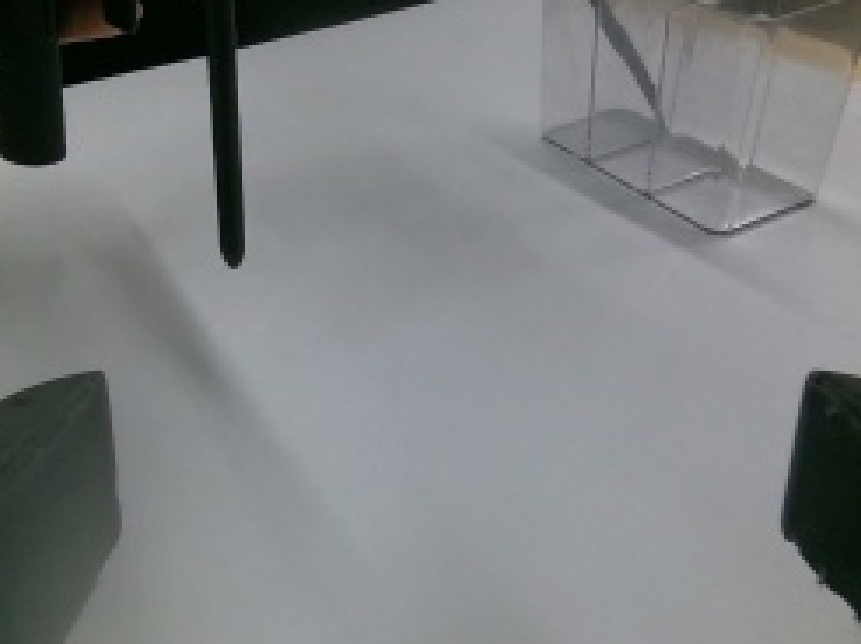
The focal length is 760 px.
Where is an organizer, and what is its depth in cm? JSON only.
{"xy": [698, 68], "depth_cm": 28.0}
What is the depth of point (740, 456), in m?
0.216
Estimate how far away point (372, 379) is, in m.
0.258
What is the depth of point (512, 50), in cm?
49.4
